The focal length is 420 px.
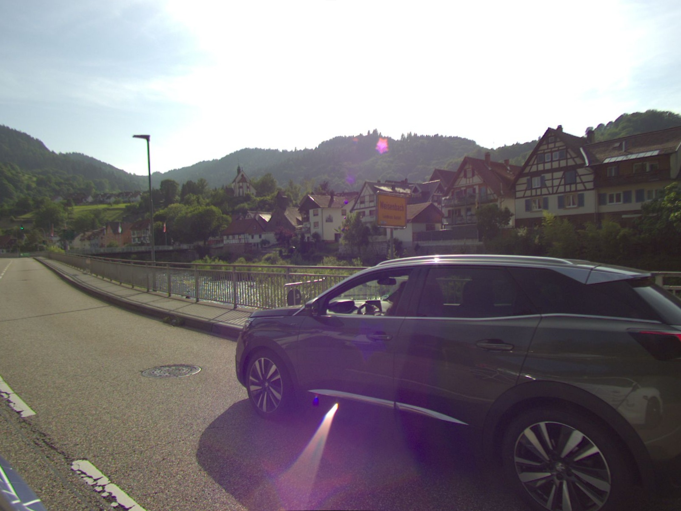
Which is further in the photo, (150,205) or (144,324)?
(150,205)

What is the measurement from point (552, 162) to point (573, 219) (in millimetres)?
6729

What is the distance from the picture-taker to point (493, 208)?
49579mm

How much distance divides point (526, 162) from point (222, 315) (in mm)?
47918

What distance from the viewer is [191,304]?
14.1 m

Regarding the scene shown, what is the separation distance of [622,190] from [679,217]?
465 inches

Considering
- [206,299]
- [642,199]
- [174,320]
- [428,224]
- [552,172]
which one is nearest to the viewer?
[174,320]

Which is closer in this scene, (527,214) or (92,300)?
(92,300)

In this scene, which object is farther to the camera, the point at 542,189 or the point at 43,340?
the point at 542,189

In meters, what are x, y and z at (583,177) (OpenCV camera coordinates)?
(26.14, -8.15, 46.14)

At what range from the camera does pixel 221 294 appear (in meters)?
12.4

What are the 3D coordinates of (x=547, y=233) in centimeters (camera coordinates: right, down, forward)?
(2046, -209, 4228)

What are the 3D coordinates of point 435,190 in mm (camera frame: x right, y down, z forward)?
(17406, -11506, 77929)

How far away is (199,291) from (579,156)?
151 feet

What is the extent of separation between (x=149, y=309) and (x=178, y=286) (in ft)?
5.54

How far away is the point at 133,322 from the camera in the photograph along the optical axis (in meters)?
11.6

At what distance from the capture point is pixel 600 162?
44.3 metres

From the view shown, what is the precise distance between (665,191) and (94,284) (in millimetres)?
44441

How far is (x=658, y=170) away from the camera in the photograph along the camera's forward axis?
41342mm

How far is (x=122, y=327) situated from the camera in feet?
35.1

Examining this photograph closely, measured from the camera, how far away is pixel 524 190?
168 ft

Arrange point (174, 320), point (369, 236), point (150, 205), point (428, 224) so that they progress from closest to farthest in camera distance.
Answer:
point (174, 320), point (150, 205), point (428, 224), point (369, 236)

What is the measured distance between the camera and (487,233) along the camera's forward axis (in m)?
50.9
